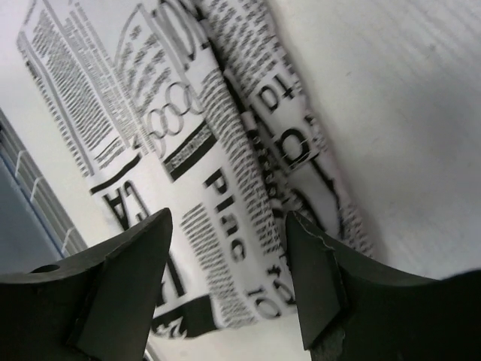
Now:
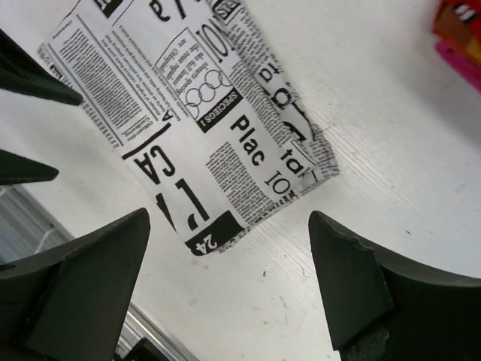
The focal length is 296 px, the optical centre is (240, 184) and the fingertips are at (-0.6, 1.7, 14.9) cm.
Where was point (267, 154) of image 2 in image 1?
[249, 251]
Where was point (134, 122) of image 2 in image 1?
[106, 144]
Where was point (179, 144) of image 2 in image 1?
[151, 186]
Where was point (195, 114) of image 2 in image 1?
[161, 151]
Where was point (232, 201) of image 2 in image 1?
[210, 288]
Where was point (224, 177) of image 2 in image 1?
[200, 252]
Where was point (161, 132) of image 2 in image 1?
[132, 165]
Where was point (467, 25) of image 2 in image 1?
out of view
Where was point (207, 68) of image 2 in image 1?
[170, 79]
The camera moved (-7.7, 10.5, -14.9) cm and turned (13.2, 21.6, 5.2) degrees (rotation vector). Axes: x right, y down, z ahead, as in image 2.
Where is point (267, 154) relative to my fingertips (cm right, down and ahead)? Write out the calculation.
In image 1: (249, 251)
Lens distortion: small
Without the rotation = (249, 251) rotated by (-13.2, -21.6, -5.2) degrees = (139, 340)
Shift in y = 340 - 154 = 186 px
Pixels from centre = 340 - 184 = 156 px
Depth = (focal length * move down - pixels from centre * move ahead) / shift = (296 * 10.5 - 156 * (-14.9)) / 186 = (3108 - (-2324.4)) / 186 = 5432.4 / 186 = 29.2 cm
Right of the camera = (x - centre x) * depth / focal length = (267 - 240) * 29.2 / 296 = 2.7 cm
Down from the camera = (y - centre y) * depth / focal length = (154 - 184) * 29.2 / 296 = -3.0 cm
From the fingertips = (right, down, depth) - fingertips = (2.7, -3.0, 29.2) - (-0.6, 1.7, 14.9) = (3.3, -4.7, 14.3) cm
Would closing now pinch that exact spot? no
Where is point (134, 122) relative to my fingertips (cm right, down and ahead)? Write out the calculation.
In image 1: (106, 144)
Lens distortion: small
Without the rotation = (106, 144) rotated by (-13.2, -21.6, -5.2) degrees = (-67, 234)
Shift in x = -67 - 134 = -201 px
Pixels from centre = -67 - 240 = -307 px
Depth = (focal length * move right - pixels from centre * move ahead) / shift = (296 * (-7.7) - (-307) * (-14.9)) / (-201) = (-2279.2 - 4574.3) / (-201) = -6853.5 / (-201) = 34.1 cm
Right of the camera ≈ -12.4 cm
Down from the camera ≈ -7.3 cm
From the fingertips = (right, down, depth) - fingertips = (-12.4, -7.3, 34.1) - (-0.6, 1.7, 14.9) = (-11.8, -9.0, 19.2) cm
Would closing now pinch that exact spot? no
